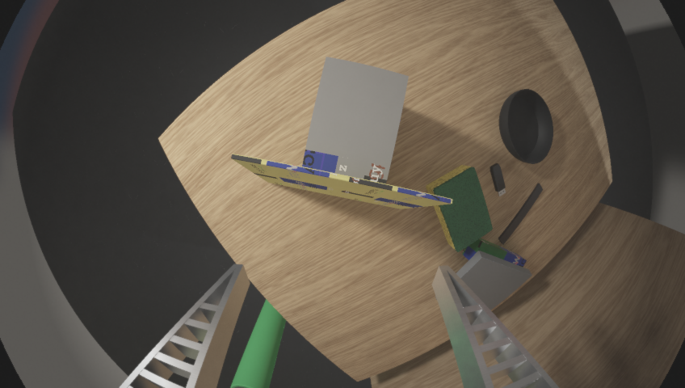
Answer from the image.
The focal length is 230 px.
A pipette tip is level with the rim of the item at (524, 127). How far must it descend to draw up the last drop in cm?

roughly 3 centimetres

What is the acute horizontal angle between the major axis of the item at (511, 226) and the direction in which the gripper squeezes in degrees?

roughly 49 degrees

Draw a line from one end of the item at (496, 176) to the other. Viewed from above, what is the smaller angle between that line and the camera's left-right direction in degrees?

roughly 64 degrees

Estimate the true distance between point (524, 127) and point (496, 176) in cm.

roughly 11 centimetres

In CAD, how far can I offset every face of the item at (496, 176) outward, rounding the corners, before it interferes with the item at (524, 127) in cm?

roughly 3 centimetres

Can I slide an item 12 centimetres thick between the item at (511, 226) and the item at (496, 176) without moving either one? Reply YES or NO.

NO

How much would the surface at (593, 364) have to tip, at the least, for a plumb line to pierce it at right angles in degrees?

roughly 90 degrees

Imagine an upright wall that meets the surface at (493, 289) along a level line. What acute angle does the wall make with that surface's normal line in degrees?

roughly 21 degrees

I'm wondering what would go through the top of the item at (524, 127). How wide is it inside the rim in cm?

roughly 11 centimetres

